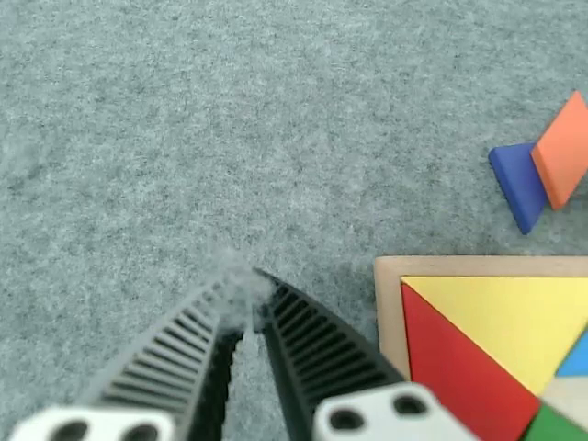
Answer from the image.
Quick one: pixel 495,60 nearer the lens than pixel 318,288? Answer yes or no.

no

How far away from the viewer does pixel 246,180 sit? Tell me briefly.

About 20.1cm.

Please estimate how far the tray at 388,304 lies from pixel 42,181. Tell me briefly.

About 16.5cm apart.

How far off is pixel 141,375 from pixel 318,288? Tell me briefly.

Estimated: 10.4cm.

